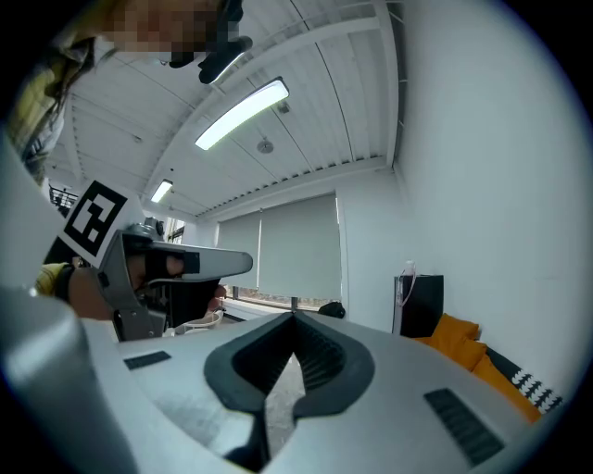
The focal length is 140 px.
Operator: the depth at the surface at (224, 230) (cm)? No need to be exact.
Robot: I'd say 364 cm.
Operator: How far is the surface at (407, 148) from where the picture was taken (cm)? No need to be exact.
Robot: I'd estimate 132 cm.
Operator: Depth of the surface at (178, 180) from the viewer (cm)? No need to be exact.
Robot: I'd estimate 226 cm.
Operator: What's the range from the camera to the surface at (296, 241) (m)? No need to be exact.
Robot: That's 2.57 m.
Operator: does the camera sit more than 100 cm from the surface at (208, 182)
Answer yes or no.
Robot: yes
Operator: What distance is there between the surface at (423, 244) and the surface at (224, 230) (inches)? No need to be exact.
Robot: I'd say 167 in.
